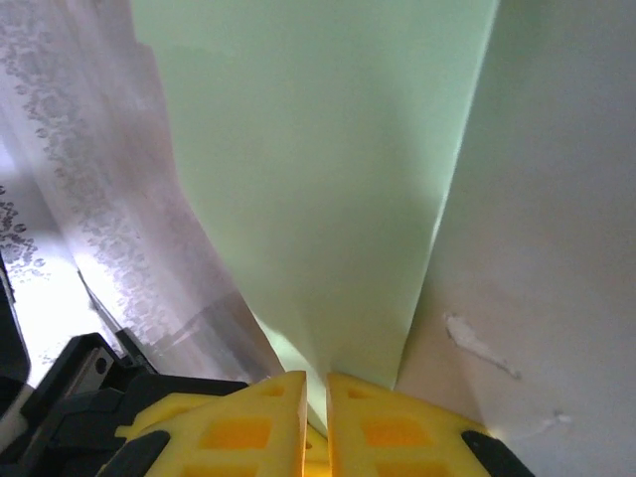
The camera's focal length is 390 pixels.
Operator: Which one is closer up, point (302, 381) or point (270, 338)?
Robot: Point (302, 381).
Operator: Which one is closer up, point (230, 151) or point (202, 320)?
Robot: Point (230, 151).
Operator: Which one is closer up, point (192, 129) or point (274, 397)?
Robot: Point (274, 397).
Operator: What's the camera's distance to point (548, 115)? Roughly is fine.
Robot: ~39 millimetres.
